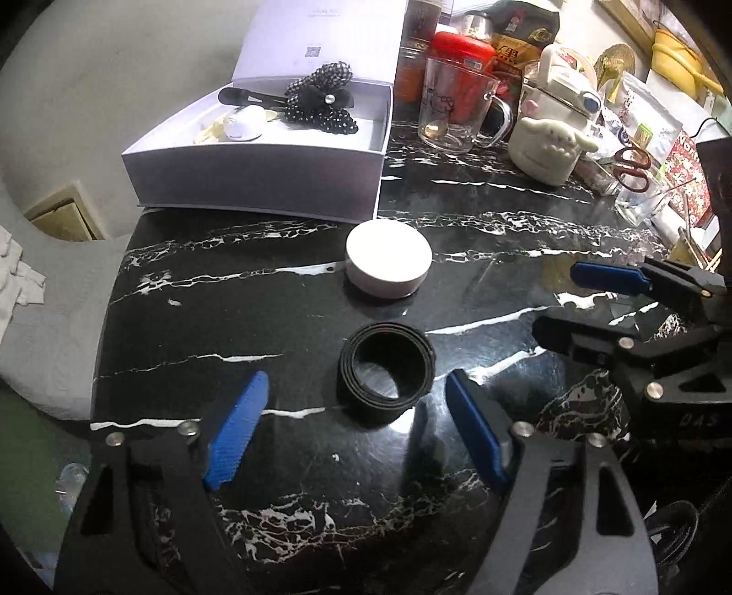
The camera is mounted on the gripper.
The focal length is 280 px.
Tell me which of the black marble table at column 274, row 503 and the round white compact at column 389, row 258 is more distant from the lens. round white compact
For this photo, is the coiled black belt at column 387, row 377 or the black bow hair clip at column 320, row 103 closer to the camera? coiled black belt
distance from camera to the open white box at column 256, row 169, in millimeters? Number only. 171
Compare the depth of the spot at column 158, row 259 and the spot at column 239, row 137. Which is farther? spot at column 239, row 137
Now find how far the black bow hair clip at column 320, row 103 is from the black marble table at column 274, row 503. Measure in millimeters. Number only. 353
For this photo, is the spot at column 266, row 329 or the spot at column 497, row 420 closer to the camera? spot at column 497, row 420
